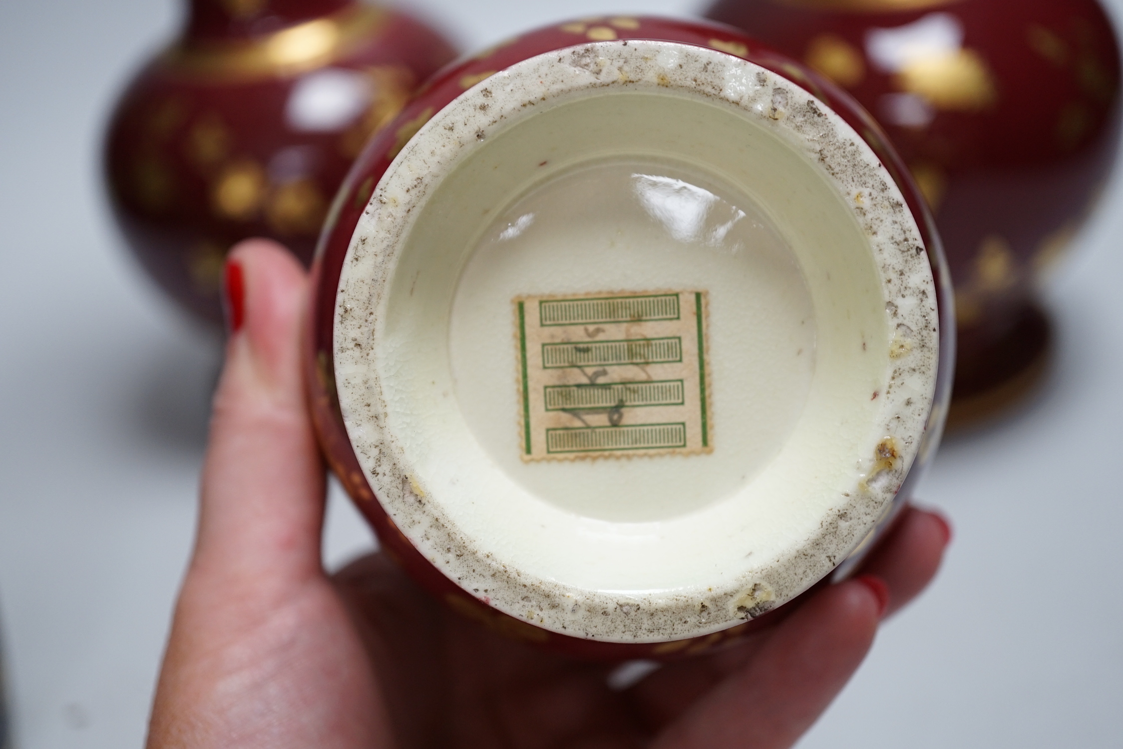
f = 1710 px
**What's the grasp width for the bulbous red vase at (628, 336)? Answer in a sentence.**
The real width of the bulbous red vase at (628, 336) is roughly 10.8 cm.

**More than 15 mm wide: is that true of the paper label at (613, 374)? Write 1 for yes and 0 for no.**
1

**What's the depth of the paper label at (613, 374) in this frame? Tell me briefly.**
The paper label at (613, 374) sits 29.1 cm from the camera.

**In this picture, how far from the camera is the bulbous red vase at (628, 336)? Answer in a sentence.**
From the lens, the bulbous red vase at (628, 336) is about 29.0 cm away.

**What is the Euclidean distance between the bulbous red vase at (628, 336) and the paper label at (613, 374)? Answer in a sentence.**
distance from the bulbous red vase at (628, 336) to the paper label at (613, 374) is roughly 0.7 cm

